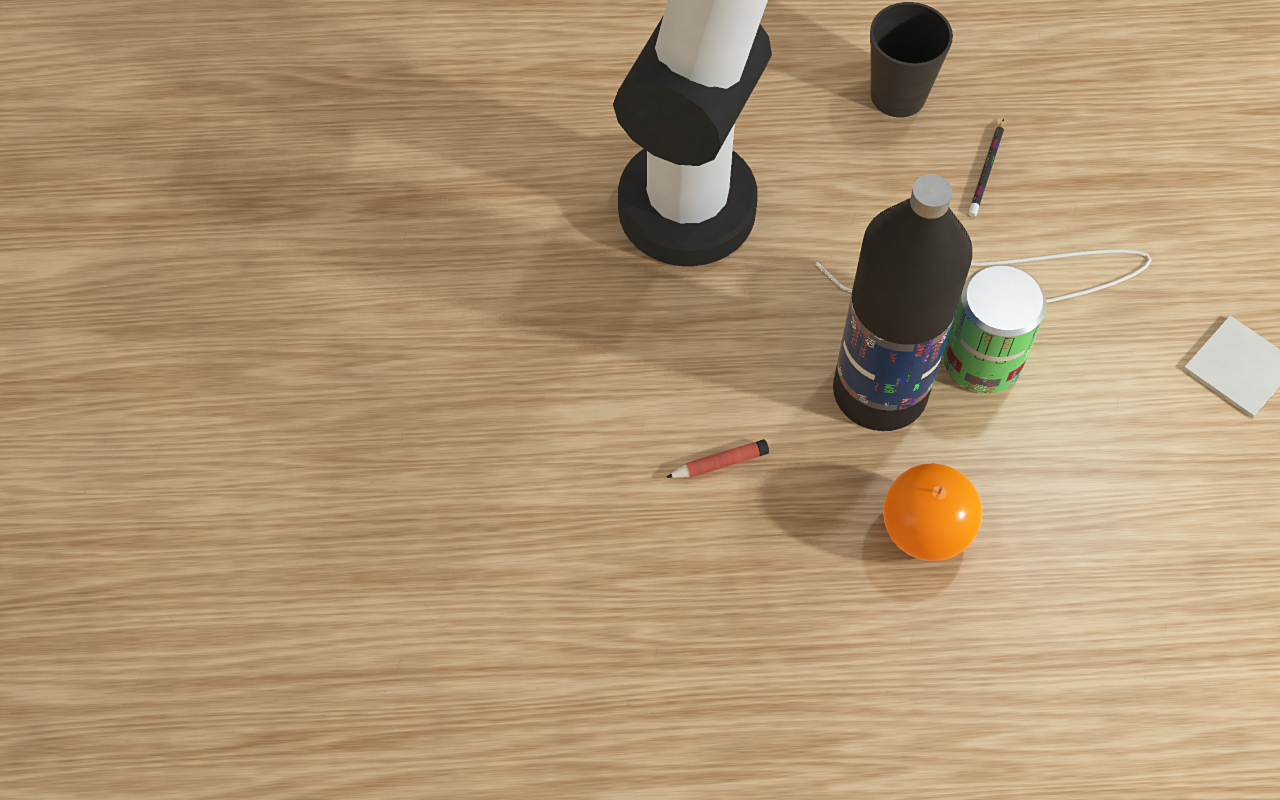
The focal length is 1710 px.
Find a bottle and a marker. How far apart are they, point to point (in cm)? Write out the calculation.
Bottle: at (902, 308), depth: about 137.0 cm
Marker: at (722, 460), depth: about 152.3 cm
Gap across the image: about 18.7 cm
Depth gap = 152.3 - 137.0 = 15.3 cm
Total distance = sqrt(gap across the image^2 + depth gap^2) = sqrt(18.7^2 + 15.3^2) = 24.2 cm
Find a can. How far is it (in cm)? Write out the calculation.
Location: (994, 328)
Edges: (974, 391), (1015, 267)
Span in the image = sqrt((1015 - 974)^2 + (391 - 267)^2) = 131 px
True span: about 12.3 cm
Distance = focal length * true span / span in the image = 1710 * 12.3 / 131 = 160.6 cm
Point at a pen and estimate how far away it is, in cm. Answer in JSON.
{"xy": [986, 170], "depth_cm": 168.2}
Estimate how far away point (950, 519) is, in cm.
143.2
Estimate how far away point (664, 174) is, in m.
1.56
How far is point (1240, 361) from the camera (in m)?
1.58
